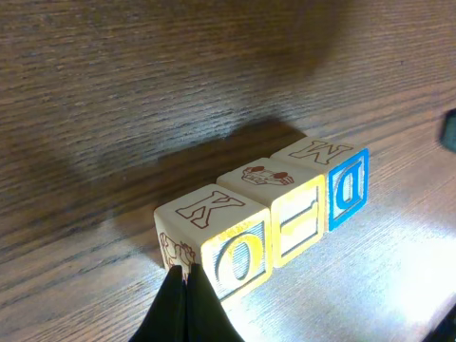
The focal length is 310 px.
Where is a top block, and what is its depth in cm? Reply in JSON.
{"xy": [338, 160], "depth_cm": 12.4}
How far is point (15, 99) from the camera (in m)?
0.083
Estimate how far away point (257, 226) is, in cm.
10.1
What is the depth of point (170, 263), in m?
0.114
